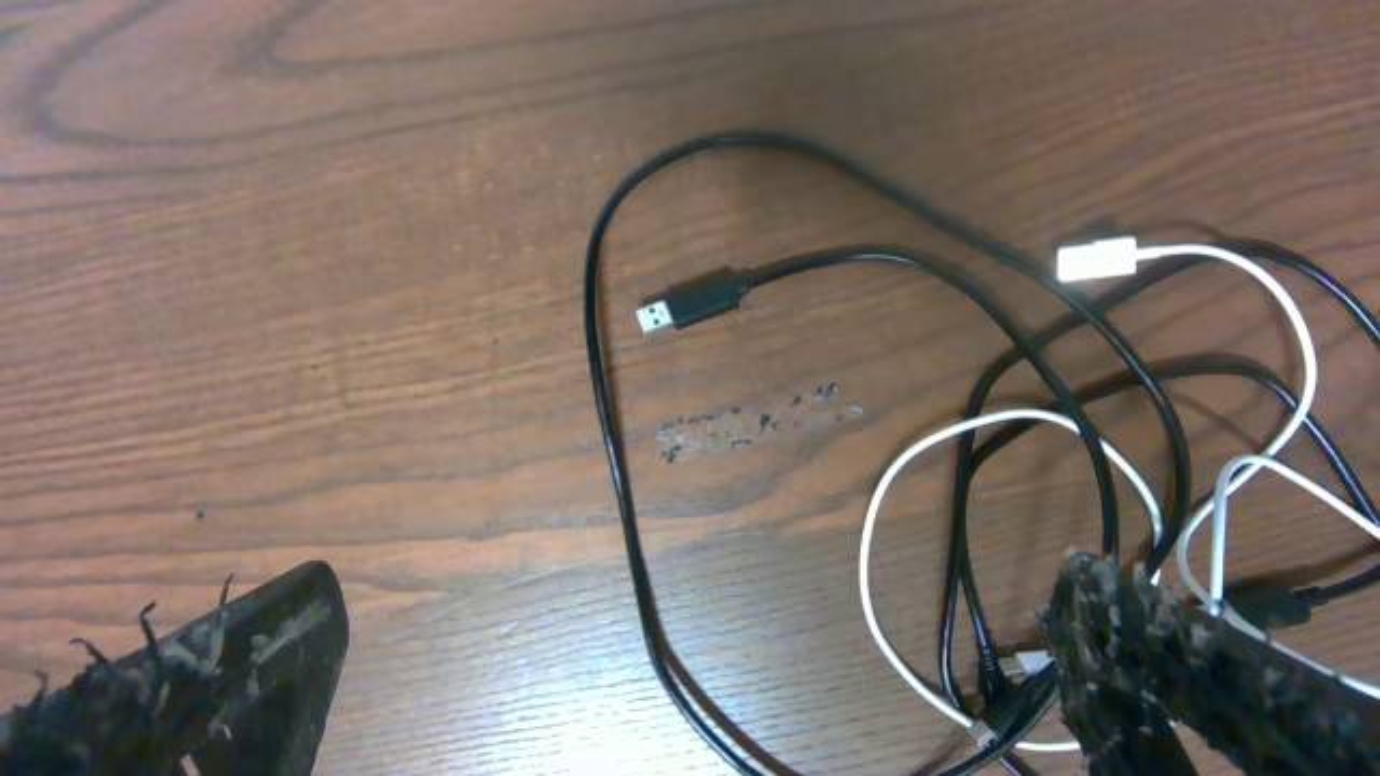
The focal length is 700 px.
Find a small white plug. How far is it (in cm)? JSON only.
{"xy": [1094, 259], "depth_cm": 26.8}
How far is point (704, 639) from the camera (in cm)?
27.7
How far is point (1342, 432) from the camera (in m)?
0.259
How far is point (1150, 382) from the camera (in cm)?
26.3
